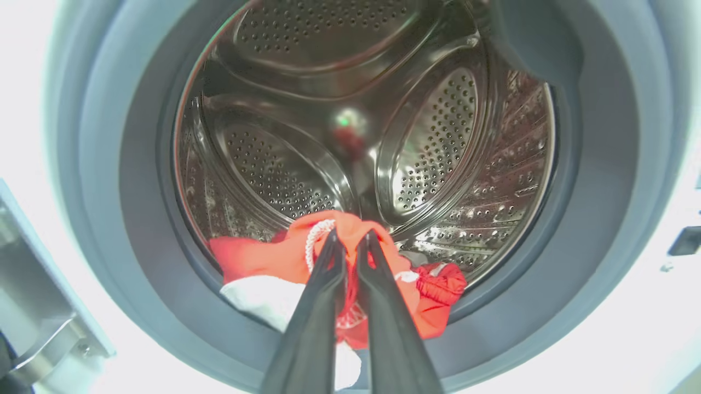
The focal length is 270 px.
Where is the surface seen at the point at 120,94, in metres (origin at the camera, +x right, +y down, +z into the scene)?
(-0.097, -0.050, 0.107)

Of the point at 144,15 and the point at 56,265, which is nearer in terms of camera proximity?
the point at 144,15

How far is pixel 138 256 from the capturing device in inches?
6.07

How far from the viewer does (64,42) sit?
0.092 meters

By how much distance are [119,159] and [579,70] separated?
228 millimetres

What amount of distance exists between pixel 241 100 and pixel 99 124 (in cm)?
37.7

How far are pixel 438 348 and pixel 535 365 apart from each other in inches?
3.35

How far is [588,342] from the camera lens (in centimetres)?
21.4

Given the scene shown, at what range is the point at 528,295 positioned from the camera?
20.2 centimetres

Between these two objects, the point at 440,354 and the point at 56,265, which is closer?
the point at 56,265

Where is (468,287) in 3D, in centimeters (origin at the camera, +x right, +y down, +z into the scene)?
(11.0, 7.2, 25.2)

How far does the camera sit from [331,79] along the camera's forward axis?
16.39 inches

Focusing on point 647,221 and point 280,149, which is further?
point 280,149

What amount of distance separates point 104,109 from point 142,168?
0.053 meters

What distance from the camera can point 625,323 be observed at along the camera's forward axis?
0.202 metres

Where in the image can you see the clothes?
[249, 257]

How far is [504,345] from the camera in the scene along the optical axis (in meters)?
0.208

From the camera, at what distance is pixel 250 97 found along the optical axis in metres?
0.442
